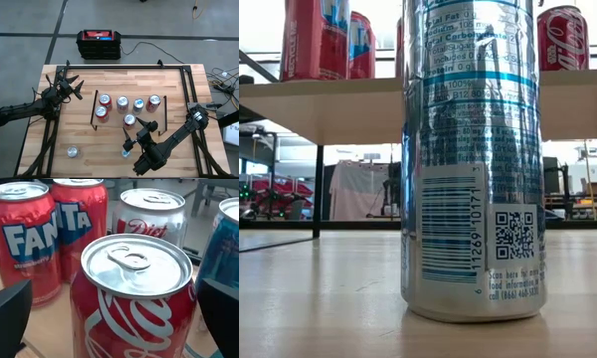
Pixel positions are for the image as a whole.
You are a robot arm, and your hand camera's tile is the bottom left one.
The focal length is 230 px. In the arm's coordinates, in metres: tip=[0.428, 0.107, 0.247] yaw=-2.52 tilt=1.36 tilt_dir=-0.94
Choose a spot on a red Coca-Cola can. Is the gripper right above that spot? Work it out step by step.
Red Coca-Cola can: pixel (131, 312)
Going straight down, the gripper lands at: (122, 292)
Offset right in the picture ≈ 0.003 m
Offset up in the picture ≈ -0.013 m
Picture right, in the arm's axes = (cos(yaw), sin(yaw)) = (cos(-2.52), sin(-2.52)) = (-0.813, -0.582)
Picture up, in the arm's axes = (-sin(yaw), cos(yaw)) = (0.582, -0.813)
Move = offset right · picture right + offset up · picture up = 0.003 · (-0.813, -0.582) + (-0.013) · (0.582, -0.813) = (-0.010, 0.009) m
New position = tip + move = (0.428, 0.107) + (-0.010, 0.009) = (0.418, 0.116) m
Length of the move = √((-0.010)² + 0.009²) = 0.013 m
Lined up (within 0.02 m)? 0.013 < 0.02, so yes
